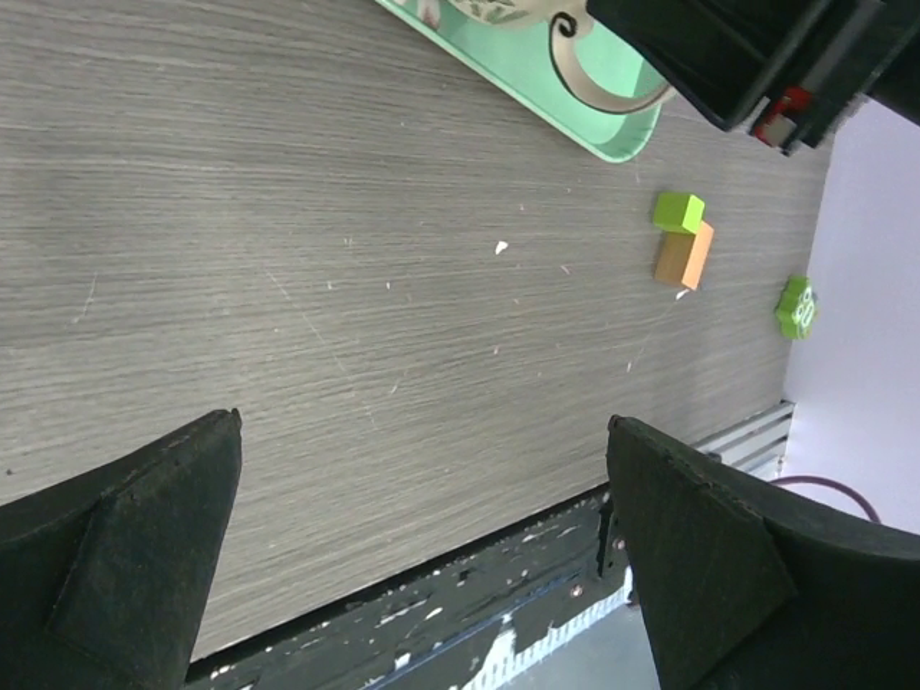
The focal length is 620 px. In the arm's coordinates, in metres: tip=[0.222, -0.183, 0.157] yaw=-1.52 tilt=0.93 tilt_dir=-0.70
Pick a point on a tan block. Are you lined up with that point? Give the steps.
Tan block: at (684, 247)
Spot straight below the gripper: (188, 328)
Offset right in the picture ≈ 0.366 m
Offset up in the picture ≈ 0.012 m
Picture right, in the arm's axes = (cos(yaw), sin(yaw)) = (cos(-1.52), sin(-1.52)) = (0.051, -0.999)
Picture up, in the arm's axes = (-sin(yaw), cos(yaw)) = (0.999, 0.051)
Move = offset right × picture right + offset up × picture up = 0.366 × (0.051, -0.999) + 0.012 × (0.999, 0.051) = (0.031, -0.365) m
New position = tip + move = (0.222, -0.183) + (0.031, -0.365) = (0.253, -0.548) m
Distance to move = √(0.031² + (-0.365)²) = 0.366 m
Lined up (within 0.02 m)? 0.366 ≥ 0.02, so no
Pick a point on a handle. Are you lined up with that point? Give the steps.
Handle: at (569, 28)
Spot straight below the gripper: (188, 328)
Offset right in the picture ≈ 0.143 m
Offset up in the picture ≈ 0.121 m
Picture right, in the arm's axes = (cos(yaw), sin(yaw)) = (cos(-1.52), sin(-1.52)) = (0.051, -0.999)
Picture up, in the arm's axes = (-sin(yaw), cos(yaw)) = (0.999, 0.051)
Move = offset right × picture right + offset up × picture up = 0.143 × (0.051, -0.999) + 0.121 × (0.999, 0.051) = (0.128, -0.137) m
New position = tip + move = (0.222, -0.183) + (0.128, -0.137) = (0.350, -0.320) m
Distance to move = √(0.128² + (-0.137)²) = 0.187 m
Lined up (within 0.02 m)? 0.187 ≥ 0.02, so no
